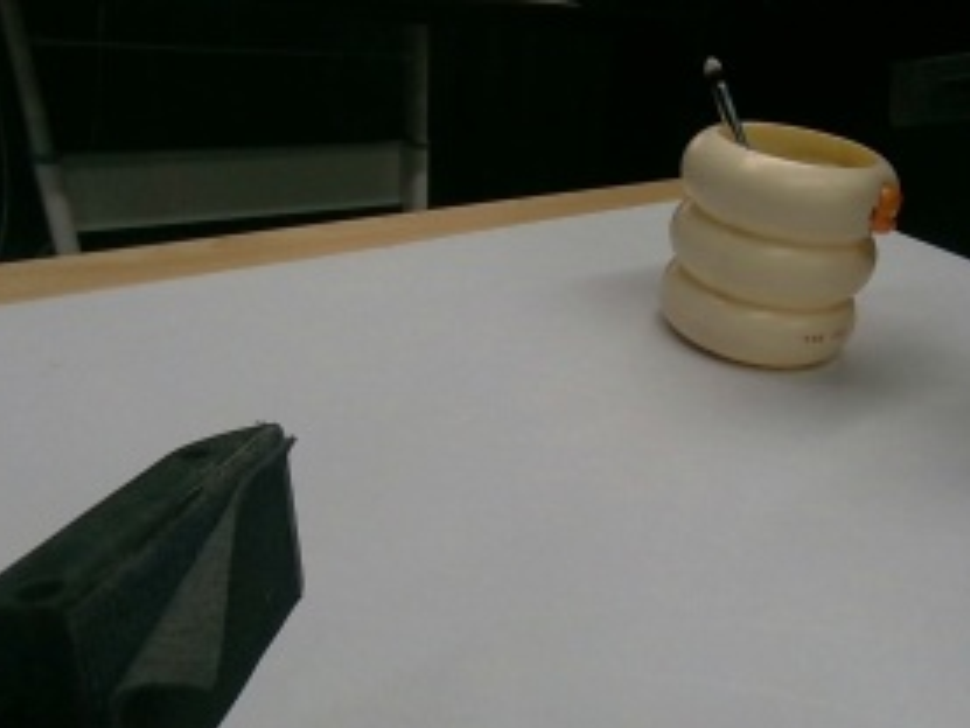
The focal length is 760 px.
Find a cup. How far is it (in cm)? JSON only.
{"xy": [786, 211], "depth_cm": 33.0}
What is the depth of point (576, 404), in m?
0.332
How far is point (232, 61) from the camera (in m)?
1.479
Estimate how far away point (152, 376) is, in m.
0.307
